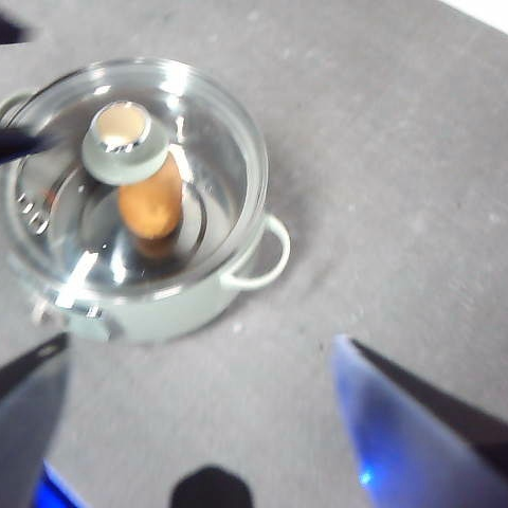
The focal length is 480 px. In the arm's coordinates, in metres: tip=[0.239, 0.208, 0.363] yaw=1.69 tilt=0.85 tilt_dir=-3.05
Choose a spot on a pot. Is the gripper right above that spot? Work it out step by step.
Pot: at (174, 307)
Where the gripper would land: (186, 453)
Error right in the image ≈ -0.015 m
Error up in the image ≈ 0.103 m
Image right, in the arm's axes = (cos(yaw), sin(yaw)) = (cos(1.69), sin(1.69)) = (-0.119, 0.993)
Image up, in the arm's axes = (-sin(yaw), cos(yaw)) = (-0.993, -0.119)
Move = error right · image right + error up · image up = -0.015 · (-0.119, 0.993) + 0.103 · (-0.993, -0.119) = (-0.100, -0.027) m
Goal = tip + move = (0.239, 0.208) + (-0.100, -0.027) = (0.139, 0.181) m
Distance to move = √((-0.100)² + (-0.027)²) = 0.104 m
Lined up (within 0.02 m)? 0.104 ≥ 0.02, so no
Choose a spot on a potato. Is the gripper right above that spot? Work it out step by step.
Potato: at (150, 209)
Where the gripper would land: (186, 453)
Error right in the image ≈ -0.039 m
Error up in the image ≈ 0.200 m
Image right, in the arm's axes = (cos(yaw), sin(yaw)) = (cos(1.69), sin(1.69)) = (-0.119, 0.993)
Image up, in the arm's axes = (-sin(yaw), cos(yaw)) = (-0.993, -0.119)
Move = error right · image right + error up · image up = -0.039 · (-0.119, 0.993) + 0.200 · (-0.993, -0.119) = (-0.194, -0.063) m
Goal = tip + move = (0.239, 0.208) + (-0.194, -0.063) = (0.045, 0.145) m
Distance to move = √((-0.194)² + (-0.063)²) = 0.204 m
Lined up (within 0.02 m)? 0.204 ≥ 0.02, so no
